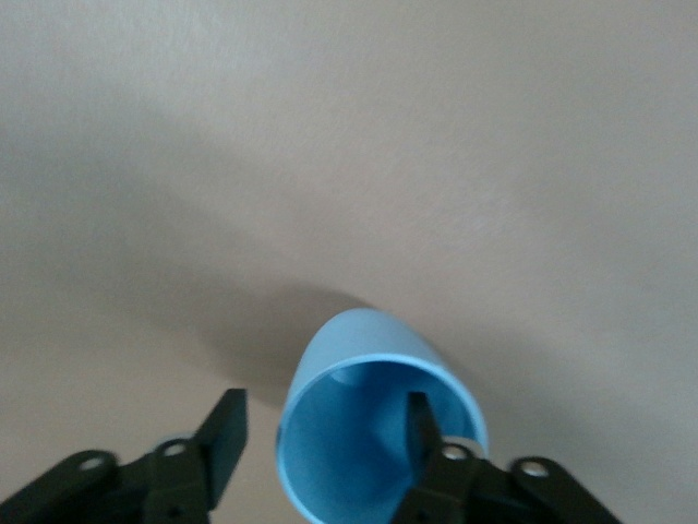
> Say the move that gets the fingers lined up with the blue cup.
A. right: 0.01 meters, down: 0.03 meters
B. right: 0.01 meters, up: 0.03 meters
A
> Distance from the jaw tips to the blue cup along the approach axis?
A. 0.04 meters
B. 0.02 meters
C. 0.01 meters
B
